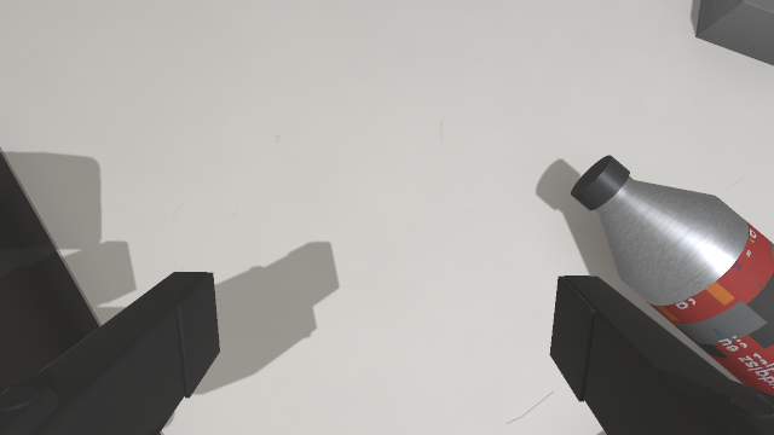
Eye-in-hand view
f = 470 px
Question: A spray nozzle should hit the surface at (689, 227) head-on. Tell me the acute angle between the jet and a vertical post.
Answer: Roughly 31°

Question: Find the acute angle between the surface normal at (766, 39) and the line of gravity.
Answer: Roughly 90°

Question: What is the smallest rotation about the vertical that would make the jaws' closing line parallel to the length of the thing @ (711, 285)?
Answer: Roughly 39°

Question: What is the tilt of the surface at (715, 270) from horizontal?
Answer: Roughly 27°

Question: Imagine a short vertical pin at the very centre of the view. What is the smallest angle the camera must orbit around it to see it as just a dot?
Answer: Roughly 15°

